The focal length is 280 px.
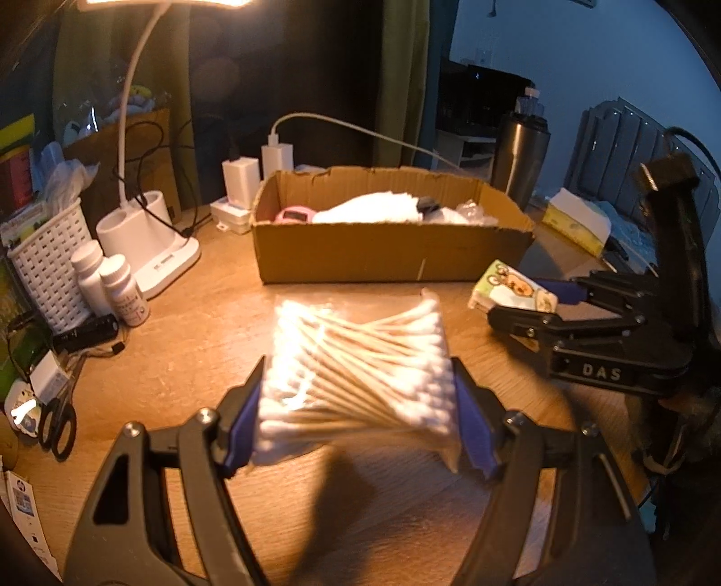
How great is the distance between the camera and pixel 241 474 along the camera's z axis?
0.408ft

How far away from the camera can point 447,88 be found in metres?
1.199

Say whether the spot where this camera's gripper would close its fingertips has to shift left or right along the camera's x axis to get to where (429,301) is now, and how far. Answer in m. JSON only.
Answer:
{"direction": "right", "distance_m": 0.031}

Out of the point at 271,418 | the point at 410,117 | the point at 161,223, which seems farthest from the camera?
the point at 410,117

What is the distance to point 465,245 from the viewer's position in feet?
0.733

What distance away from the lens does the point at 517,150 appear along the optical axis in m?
0.328

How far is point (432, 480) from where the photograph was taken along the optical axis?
0.130 meters

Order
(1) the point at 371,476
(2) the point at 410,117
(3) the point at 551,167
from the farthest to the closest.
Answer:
(3) the point at 551,167, (2) the point at 410,117, (1) the point at 371,476

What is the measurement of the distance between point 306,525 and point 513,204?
33.2 centimetres

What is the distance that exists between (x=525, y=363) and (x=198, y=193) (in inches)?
20.91

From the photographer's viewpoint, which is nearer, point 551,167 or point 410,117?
point 410,117

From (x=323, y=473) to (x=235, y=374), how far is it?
92 millimetres

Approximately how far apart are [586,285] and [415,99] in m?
0.932

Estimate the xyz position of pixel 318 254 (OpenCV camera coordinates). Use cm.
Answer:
(-3.2, -3.0, 22.1)

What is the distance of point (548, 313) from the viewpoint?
137 millimetres

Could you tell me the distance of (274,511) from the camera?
11.1 centimetres

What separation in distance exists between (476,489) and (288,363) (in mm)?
138

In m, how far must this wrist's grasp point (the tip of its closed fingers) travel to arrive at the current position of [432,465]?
0.083

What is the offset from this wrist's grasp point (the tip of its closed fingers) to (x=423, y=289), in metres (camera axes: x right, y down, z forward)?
(0.061, -0.037, 0.122)

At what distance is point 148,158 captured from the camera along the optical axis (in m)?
0.234

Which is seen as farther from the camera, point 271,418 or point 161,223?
point 161,223

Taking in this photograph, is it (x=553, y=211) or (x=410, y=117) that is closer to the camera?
(x=553, y=211)

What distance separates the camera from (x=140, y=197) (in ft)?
0.757

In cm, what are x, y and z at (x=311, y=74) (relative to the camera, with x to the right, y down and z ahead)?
(-13.6, -62.5, 60.5)

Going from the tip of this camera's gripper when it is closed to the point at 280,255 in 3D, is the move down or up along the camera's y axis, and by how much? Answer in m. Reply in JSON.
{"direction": "up", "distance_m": 0.064}

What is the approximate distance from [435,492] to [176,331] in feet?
0.745

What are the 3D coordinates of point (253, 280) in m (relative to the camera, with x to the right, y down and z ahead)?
(-0.100, -0.010, 0.249)
